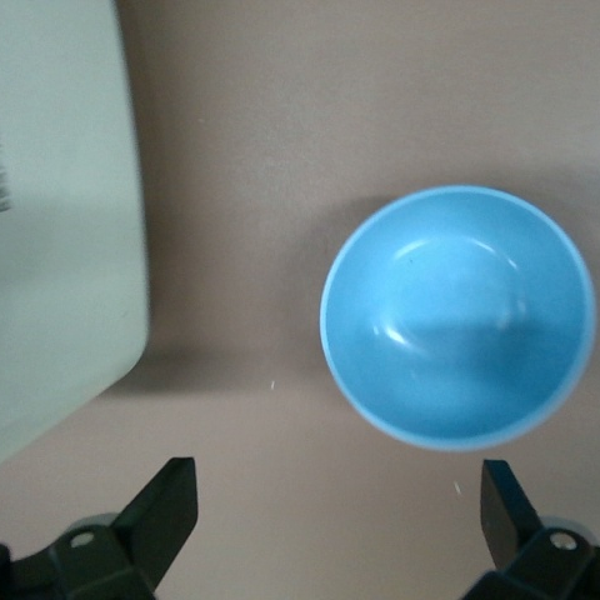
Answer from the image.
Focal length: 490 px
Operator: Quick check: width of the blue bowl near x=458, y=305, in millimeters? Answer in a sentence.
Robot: The span of the blue bowl near x=458, y=305 from edge to edge is 135mm.
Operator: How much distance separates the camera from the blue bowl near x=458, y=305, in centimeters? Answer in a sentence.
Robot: The distance between the lens and the blue bowl near x=458, y=305 is 26cm.
